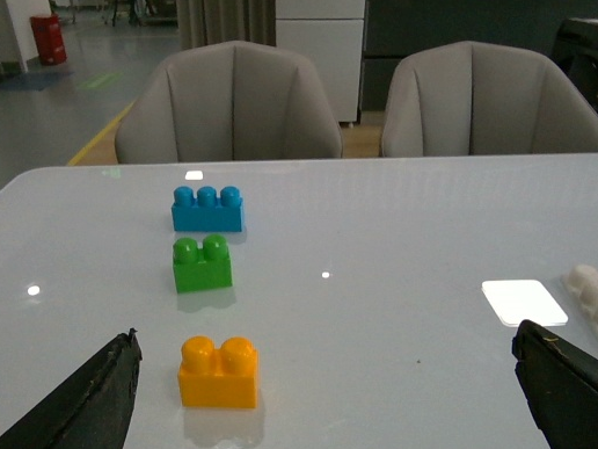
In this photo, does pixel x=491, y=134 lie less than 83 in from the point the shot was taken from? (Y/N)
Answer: Y
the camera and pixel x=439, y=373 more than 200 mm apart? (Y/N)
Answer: Y
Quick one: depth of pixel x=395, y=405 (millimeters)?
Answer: Approximately 394 mm
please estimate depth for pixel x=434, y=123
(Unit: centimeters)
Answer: Approximately 104.0 cm
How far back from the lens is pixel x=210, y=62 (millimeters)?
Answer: Approximately 1030 mm
